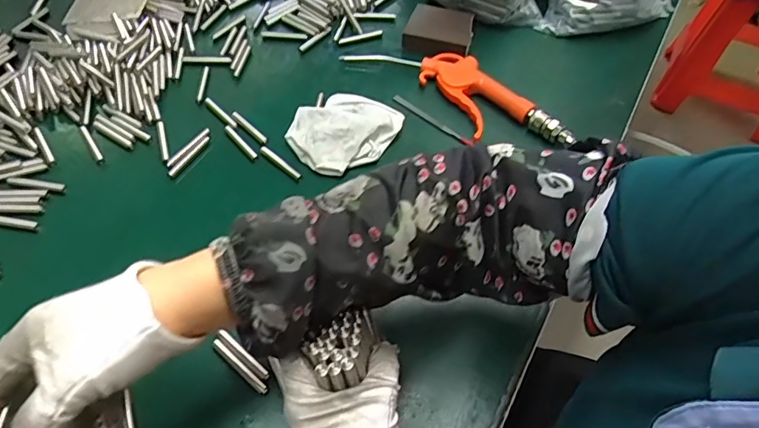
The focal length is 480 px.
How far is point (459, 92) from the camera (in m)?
0.526
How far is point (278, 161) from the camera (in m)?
0.484
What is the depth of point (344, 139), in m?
0.481
